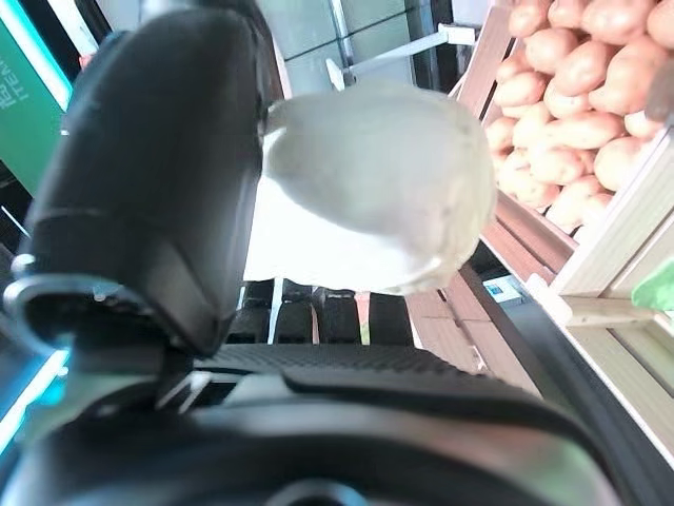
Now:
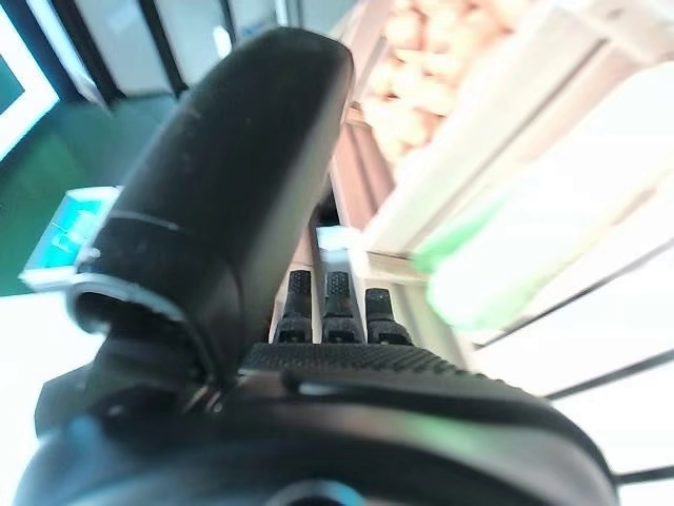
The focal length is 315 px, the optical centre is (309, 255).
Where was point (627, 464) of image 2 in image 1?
out of view
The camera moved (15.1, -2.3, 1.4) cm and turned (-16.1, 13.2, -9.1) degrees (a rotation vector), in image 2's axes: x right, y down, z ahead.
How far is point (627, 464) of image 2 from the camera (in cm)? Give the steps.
Match in image 1: out of view, so can't triangulate
Depth ≈ 24.7 cm
